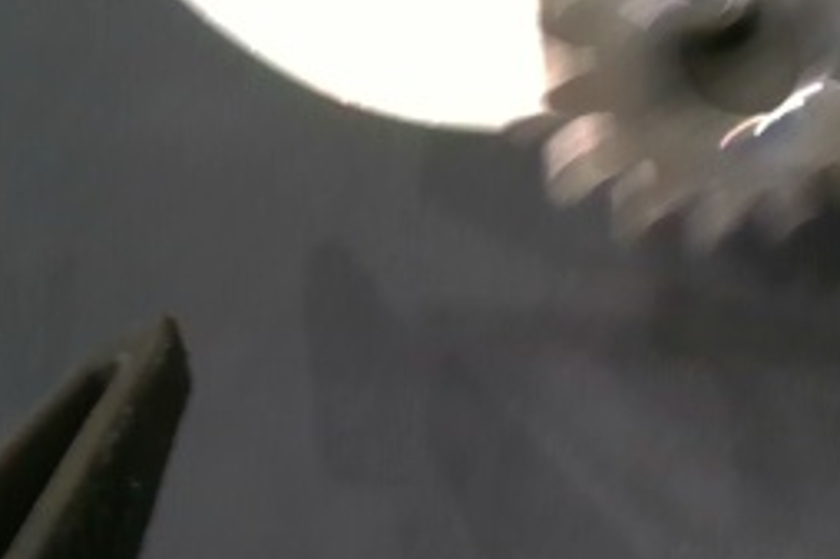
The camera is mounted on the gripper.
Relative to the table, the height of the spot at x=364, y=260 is 0.0 cm.
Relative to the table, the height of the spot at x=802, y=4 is 4.6 cm.
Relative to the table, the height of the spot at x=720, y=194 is 4.6 cm.
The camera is 16.5 cm above the table.
